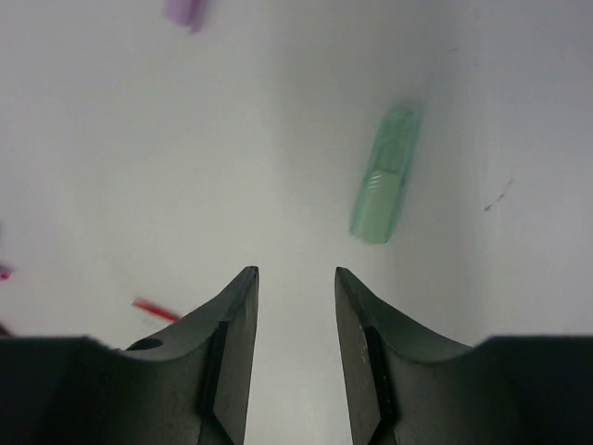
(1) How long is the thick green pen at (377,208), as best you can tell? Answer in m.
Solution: roughly 0.09m
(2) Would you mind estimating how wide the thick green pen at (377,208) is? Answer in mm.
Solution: roughly 26mm
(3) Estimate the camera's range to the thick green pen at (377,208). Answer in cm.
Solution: roughly 25cm
